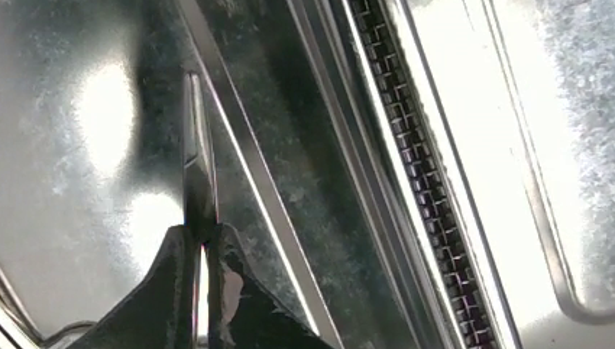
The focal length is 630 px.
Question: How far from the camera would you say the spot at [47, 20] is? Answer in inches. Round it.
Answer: About 7 inches

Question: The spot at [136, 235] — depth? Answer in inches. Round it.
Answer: About 8 inches

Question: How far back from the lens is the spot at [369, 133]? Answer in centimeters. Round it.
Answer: About 19 centimeters

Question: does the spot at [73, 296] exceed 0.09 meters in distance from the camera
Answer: Yes

